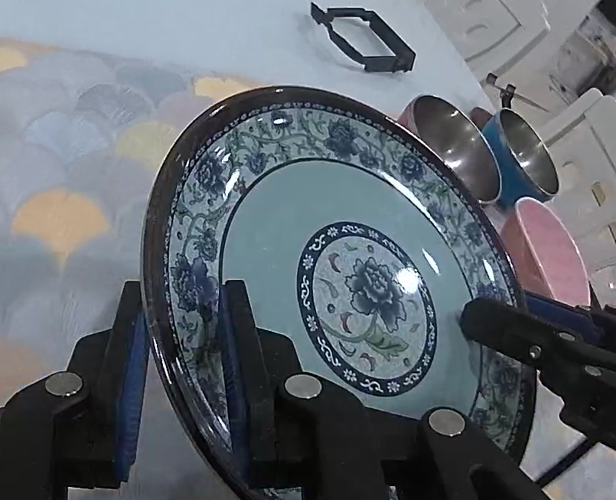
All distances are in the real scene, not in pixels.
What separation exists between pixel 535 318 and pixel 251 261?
0.111 meters

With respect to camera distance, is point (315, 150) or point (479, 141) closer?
point (315, 150)

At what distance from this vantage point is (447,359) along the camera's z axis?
18.0 cm

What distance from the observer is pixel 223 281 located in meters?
0.129

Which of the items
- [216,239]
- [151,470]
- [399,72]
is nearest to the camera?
[216,239]

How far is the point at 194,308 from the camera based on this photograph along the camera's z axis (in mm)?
118

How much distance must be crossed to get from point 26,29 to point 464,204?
348 millimetres

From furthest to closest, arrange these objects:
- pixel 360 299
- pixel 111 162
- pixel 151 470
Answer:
pixel 111 162
pixel 151 470
pixel 360 299

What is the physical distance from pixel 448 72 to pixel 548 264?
1.163ft

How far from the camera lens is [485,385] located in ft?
0.606

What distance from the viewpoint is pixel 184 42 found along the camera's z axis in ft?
1.272

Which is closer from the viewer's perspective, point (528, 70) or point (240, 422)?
point (240, 422)

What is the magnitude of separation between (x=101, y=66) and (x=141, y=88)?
0.119 feet

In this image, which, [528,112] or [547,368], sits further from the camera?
[528,112]

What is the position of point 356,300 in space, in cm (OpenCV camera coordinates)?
(1.7, 1.7, 16.2)

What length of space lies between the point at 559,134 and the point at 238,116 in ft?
2.333

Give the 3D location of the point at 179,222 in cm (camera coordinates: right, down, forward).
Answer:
(-3.4, -0.7, 12.2)

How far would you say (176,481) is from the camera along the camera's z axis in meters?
0.216

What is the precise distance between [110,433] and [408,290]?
13.2 cm

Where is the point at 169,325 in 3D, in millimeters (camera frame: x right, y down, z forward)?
(-32, 18, 106)

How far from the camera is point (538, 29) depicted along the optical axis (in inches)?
27.71

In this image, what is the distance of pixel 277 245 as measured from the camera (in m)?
0.148

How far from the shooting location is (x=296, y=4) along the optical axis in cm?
53.6
